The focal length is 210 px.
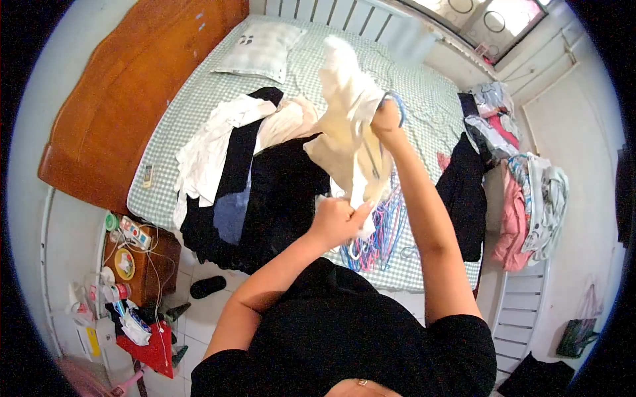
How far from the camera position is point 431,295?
28.2cm

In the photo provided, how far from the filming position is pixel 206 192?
73.3 cm

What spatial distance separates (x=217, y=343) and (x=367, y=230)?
2.150 ft

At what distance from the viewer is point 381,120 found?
324mm

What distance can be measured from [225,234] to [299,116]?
23.60 inches

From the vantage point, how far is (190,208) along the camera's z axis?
74.4cm

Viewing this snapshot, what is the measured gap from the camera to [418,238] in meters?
0.34

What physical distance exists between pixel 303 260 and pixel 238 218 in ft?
1.59

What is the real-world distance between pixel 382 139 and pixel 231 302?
0.41 meters

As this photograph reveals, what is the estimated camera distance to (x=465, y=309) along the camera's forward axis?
0.20m

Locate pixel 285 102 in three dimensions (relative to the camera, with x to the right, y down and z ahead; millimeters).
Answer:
(-170, -466, 936)

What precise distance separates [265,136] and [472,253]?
4.361 ft

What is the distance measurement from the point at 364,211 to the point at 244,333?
269mm

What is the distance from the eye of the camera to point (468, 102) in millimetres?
1285

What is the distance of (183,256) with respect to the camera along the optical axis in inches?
41.83

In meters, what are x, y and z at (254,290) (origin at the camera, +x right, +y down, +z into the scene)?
(-0.115, 0.169, 0.326)

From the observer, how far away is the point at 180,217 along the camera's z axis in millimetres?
732

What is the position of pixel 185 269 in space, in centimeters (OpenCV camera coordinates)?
(-85.1, 46.8, 103.7)
